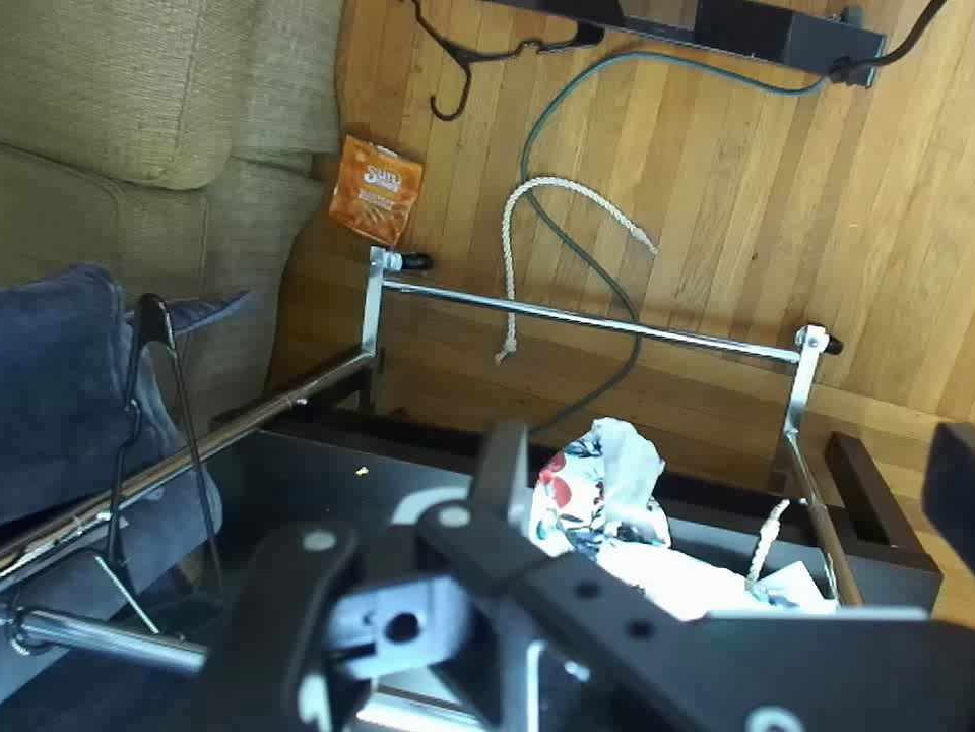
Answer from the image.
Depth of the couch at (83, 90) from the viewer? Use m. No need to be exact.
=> The couch at (83, 90) has a depth from the camera of 0.84 meters.
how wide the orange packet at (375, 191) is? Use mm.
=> In reality, the orange packet at (375, 191) is 143 millimeters wide.
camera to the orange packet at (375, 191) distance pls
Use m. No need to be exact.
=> The distance from the camera to the orange packet at (375, 191) is 1.28 meters.
